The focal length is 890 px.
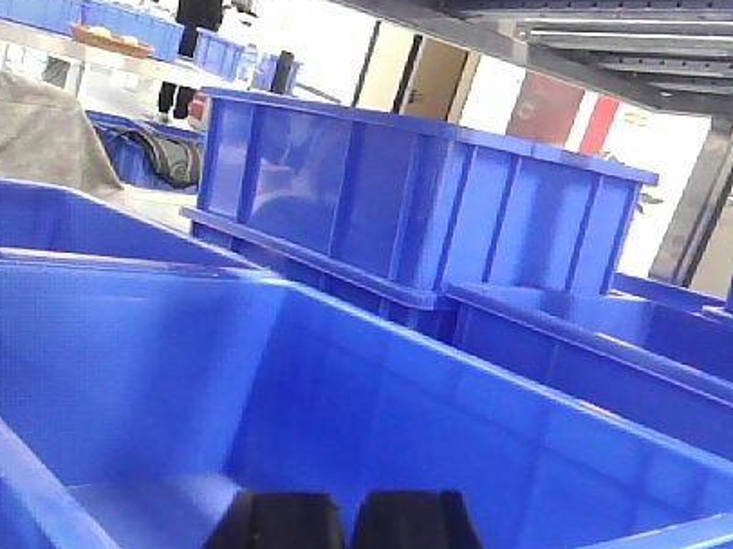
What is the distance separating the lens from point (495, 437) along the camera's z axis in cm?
53.7

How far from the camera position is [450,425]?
56.1cm

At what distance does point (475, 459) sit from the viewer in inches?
21.17

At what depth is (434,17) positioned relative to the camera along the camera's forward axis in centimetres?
107.9

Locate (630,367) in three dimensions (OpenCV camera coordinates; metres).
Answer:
(0.196, 0.070, 0.668)

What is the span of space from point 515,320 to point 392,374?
0.22 meters

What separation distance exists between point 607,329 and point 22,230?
0.66 m

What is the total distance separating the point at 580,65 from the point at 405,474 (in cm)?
79.9

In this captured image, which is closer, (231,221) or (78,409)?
(78,409)

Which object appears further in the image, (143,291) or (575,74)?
(575,74)

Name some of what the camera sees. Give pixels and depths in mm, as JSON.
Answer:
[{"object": "open crate", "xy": [226, 445], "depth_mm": 690}]

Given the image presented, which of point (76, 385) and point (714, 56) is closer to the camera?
point (76, 385)

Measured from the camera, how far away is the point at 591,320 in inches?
40.42

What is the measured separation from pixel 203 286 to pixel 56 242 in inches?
14.82

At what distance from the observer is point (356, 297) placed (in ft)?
2.91

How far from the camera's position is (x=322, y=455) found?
0.63 meters

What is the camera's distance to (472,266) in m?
0.89

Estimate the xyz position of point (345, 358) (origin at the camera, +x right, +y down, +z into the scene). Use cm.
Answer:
(-1.5, 6.2, 64.4)
